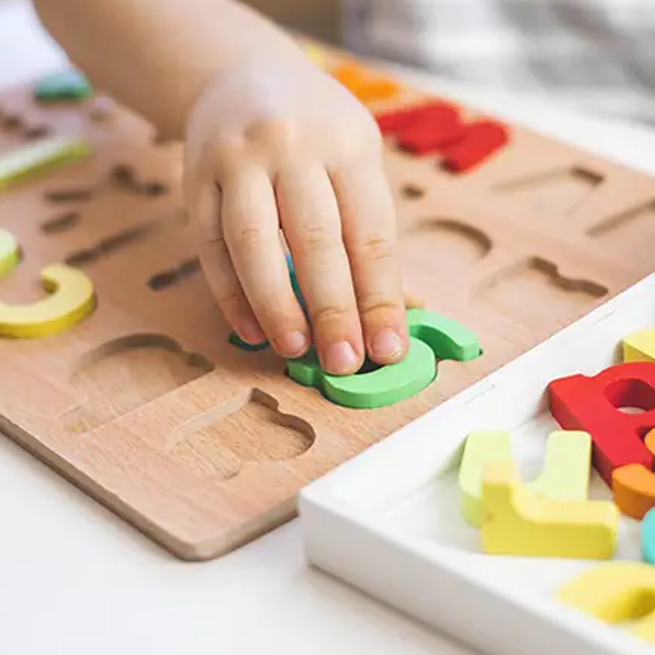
From the image, estimate how long the letter-shaped cutout at 398,374 really is. Use inches. 1.8 in
Which one is closer to the lens, the letter-shaped cutout at 398,374 or the yellow wooden letter at 643,604, in this image? The yellow wooden letter
Say how far the letter-shaped cutout at 398,374 is from the red wooden letter at 610,403. Use inches. 2.2 in
please estimate depth for the red wooden letter at 610,403
Use inches. 18.8 in
